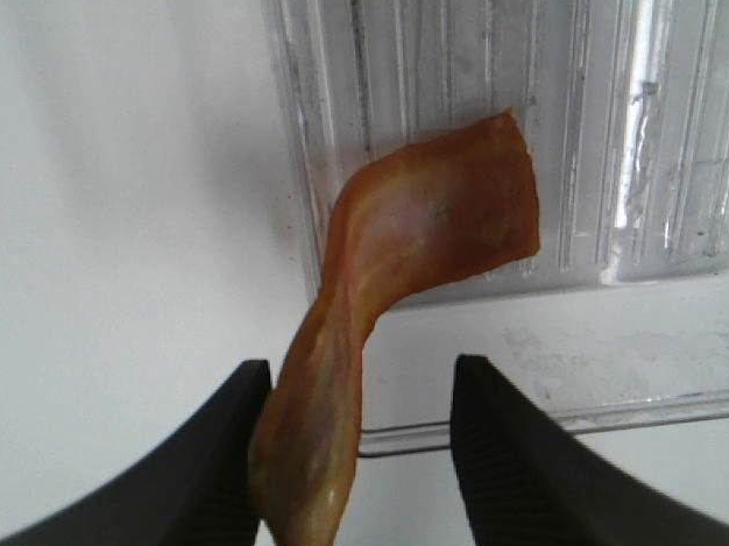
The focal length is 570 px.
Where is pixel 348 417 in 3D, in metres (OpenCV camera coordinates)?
(-0.003, 0.029, 0.116)

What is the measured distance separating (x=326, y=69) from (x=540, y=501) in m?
0.11

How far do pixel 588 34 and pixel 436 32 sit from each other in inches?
1.52

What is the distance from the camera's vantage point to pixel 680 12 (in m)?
0.14

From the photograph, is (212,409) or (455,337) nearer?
(212,409)

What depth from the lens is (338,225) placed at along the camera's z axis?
138 millimetres

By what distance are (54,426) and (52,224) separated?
0.237 ft

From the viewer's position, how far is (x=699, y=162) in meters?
0.16

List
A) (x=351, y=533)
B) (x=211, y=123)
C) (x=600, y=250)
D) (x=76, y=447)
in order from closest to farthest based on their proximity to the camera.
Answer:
(x=211, y=123)
(x=600, y=250)
(x=76, y=447)
(x=351, y=533)

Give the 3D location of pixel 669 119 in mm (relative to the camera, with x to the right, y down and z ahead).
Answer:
(82, -41, 155)

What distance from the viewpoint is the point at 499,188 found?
15.4 centimetres

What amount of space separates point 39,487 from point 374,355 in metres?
0.12

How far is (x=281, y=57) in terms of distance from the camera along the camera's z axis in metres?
0.14

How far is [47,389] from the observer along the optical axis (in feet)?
0.60

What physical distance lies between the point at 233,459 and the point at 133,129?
0.311ft

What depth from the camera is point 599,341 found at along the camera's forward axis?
15.9cm

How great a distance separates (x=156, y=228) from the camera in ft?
0.52

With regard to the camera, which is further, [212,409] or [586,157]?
[586,157]

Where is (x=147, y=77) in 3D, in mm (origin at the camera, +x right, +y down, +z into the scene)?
(-54, -48, 141)

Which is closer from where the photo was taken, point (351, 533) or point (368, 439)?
point (368, 439)

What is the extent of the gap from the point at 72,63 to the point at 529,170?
0.388 ft

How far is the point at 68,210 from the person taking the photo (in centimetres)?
15.5

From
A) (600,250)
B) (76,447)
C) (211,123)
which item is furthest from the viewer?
(76,447)
